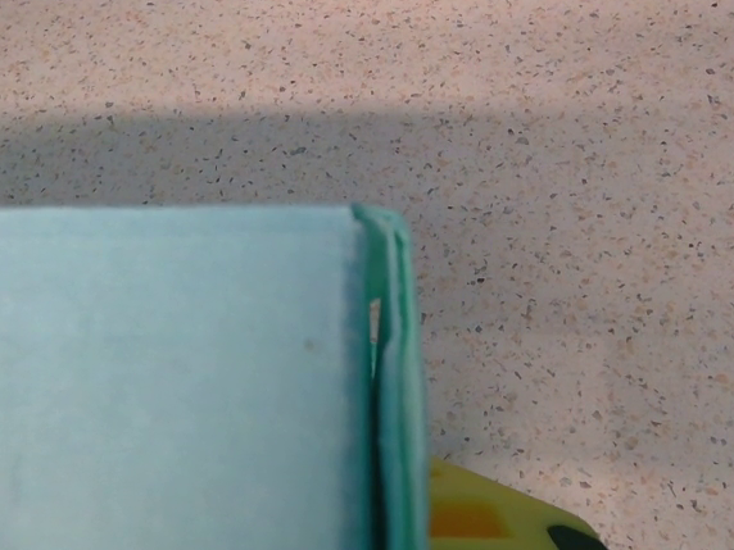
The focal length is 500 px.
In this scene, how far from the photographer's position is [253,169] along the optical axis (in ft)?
0.769

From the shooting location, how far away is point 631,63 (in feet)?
0.764

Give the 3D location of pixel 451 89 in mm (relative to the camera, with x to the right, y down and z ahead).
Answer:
(40, -88, 238)

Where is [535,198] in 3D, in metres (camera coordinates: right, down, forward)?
(0.071, -0.032, 0.213)

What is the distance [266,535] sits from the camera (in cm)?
5.1

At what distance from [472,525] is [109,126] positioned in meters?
0.259

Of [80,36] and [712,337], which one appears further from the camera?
[80,36]

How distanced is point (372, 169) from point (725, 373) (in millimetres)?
159

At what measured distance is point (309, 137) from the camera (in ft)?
0.778

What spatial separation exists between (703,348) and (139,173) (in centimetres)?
25.2

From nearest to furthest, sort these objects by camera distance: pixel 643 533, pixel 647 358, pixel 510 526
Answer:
pixel 510 526
pixel 643 533
pixel 647 358

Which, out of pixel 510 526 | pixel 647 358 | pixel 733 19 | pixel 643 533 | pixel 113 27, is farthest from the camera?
pixel 113 27

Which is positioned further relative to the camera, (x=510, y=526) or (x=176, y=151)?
(x=176, y=151)

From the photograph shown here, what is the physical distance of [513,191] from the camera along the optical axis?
0.707 feet

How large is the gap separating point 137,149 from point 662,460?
26.0 centimetres

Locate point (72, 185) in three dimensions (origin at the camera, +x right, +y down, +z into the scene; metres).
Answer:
(-0.144, -0.044, 0.243)

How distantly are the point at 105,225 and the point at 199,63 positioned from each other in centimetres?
22.5

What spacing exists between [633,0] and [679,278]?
145 mm

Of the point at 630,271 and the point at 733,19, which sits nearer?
the point at 630,271

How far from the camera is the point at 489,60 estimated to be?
0.794 ft

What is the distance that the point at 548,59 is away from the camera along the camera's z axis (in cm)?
23.9

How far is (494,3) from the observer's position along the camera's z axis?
0.836 ft

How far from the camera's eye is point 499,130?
228 millimetres
